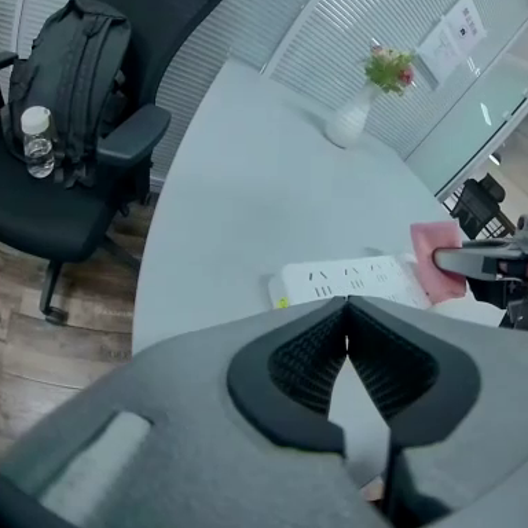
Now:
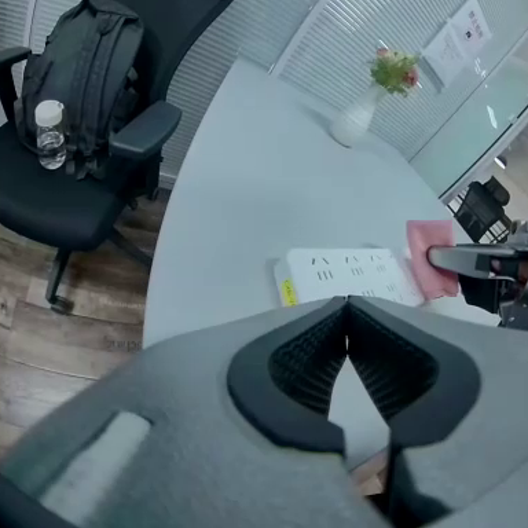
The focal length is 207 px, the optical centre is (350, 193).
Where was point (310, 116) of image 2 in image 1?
[303, 116]
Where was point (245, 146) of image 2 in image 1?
[235, 150]
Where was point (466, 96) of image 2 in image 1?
[461, 94]
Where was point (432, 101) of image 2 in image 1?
[427, 99]
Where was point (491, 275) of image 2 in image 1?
[499, 277]
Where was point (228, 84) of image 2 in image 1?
[219, 85]
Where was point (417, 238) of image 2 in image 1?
[422, 241]
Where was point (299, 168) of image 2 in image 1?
[293, 171]
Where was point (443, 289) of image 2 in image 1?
[450, 292]
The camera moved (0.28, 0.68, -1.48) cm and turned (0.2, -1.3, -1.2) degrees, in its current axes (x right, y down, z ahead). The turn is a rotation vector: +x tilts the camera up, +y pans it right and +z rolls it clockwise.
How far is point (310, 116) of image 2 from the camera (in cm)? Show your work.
In image 1: (303, 116)
Lens distortion: small
Without the rotation = (303, 116) rotated by (-0.2, 1.3, 1.2) degrees = (310, 116)
Parallax in x = 310 - 310 = 0 px, too small to triangulate
Estimated depth ≈ 64.3 cm
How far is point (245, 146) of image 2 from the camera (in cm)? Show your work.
In image 1: (235, 150)
Lens distortion: too large to triangulate
Estimated depth ≈ 29.2 cm
